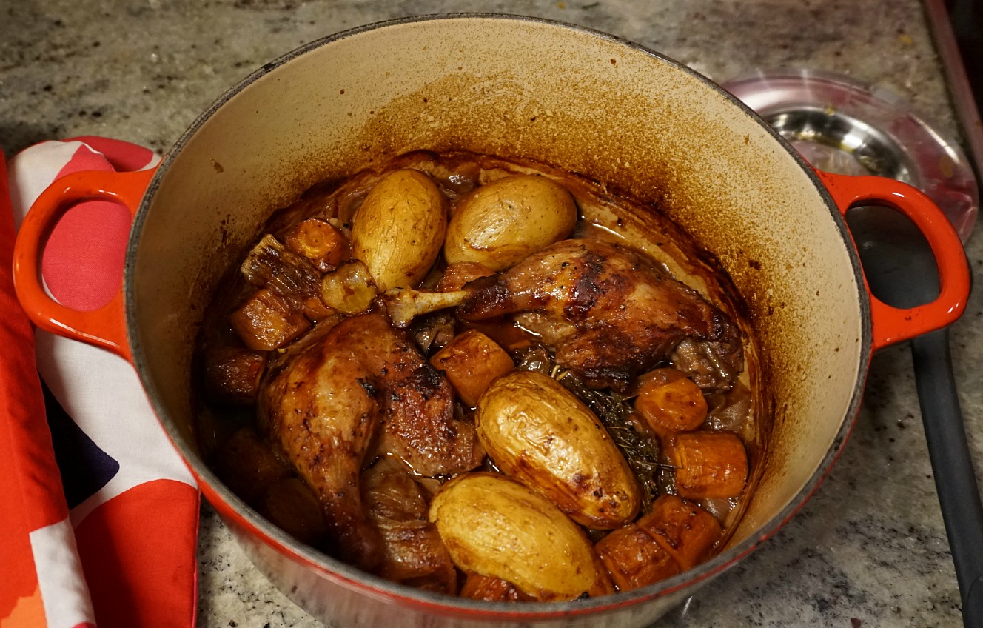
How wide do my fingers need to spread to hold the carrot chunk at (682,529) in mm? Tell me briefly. That'd be about 29 millimetres.
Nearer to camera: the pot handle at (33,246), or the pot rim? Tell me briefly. It's the pot rim.
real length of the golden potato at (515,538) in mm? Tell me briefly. I make the golden potato at (515,538) about 73 millimetres.
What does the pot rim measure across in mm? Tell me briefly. My estimate is 226 millimetres.
